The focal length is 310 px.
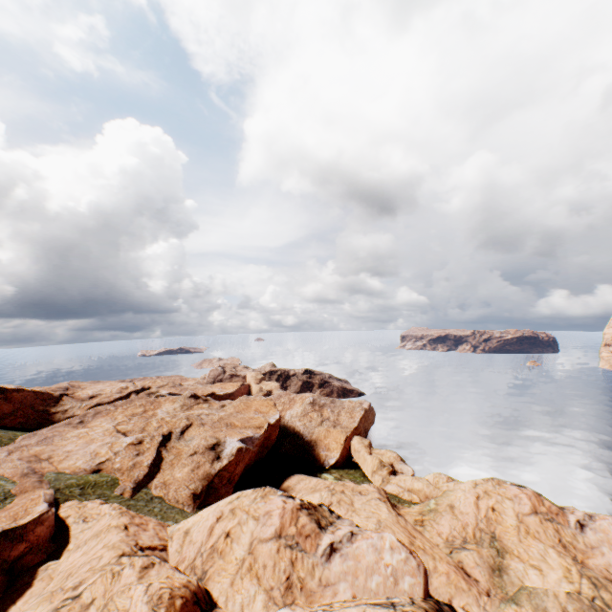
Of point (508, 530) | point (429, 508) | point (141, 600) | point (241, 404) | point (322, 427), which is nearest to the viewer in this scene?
point (141, 600)

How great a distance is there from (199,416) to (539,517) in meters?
45.8

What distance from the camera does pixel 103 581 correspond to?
17.6 meters

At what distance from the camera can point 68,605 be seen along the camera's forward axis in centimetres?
1630

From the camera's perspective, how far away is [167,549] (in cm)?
2262

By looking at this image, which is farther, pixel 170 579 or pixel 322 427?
pixel 322 427

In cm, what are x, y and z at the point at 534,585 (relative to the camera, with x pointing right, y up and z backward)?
(1771, -2172, -2377)

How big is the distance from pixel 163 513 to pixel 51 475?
14150mm

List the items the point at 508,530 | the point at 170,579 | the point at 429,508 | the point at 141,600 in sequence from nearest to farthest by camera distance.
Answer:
the point at 141,600 → the point at 170,579 → the point at 508,530 → the point at 429,508

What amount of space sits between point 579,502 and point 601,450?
967 inches

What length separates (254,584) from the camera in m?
19.0

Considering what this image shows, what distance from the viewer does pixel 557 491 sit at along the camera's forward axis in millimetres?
47562

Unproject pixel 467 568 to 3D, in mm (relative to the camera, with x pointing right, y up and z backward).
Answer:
(13485, -21968, -25609)

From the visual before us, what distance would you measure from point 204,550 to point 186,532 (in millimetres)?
2835

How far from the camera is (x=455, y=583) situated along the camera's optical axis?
23297mm

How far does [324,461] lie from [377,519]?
2575 cm

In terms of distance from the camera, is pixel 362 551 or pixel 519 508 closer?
pixel 362 551

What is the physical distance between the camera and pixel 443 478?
48.3 m

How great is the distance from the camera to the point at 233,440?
40.3m

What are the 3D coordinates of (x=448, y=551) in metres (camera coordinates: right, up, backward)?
(12.78, -22.08, -27.55)

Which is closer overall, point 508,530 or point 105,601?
point 105,601

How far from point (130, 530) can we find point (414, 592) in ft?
66.0

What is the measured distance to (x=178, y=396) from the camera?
223 feet
